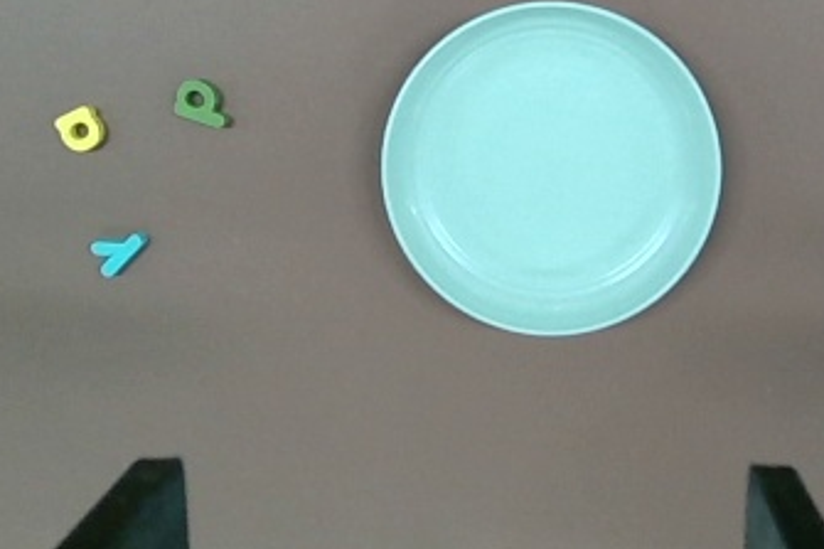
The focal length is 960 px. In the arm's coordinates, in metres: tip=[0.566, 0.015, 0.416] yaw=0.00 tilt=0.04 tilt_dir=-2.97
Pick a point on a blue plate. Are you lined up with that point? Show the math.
Blue plate: at (549, 136)
Where the gripper would land: (537, 154)
Offset right in the image ~ 0.007 m
Offset up in the image ~ 0.011 m
Image right, in the arm's axes = (cos(yaw), sin(yaw)) = (cos(0.00), sin(0.00)) = (1.000, 0.000)
Image up, in the arm's axes = (-sin(yaw), cos(yaw)) = (0.000, 1.000)
Move = offset right * image right + offset up * image up = 0.007 * (1.000, 0.000) + 0.011 * (0.000, 1.000) = (0.007, 0.011) m
Goal = tip + move = (0.566, 0.015) + (0.007, 0.011) = (0.573, 0.026) m
Distance to move = sqrt(0.007**2 + 0.011**2) = 0.013 m
Lined up (within 0.02 m)? 0.013 < 0.02, so yes
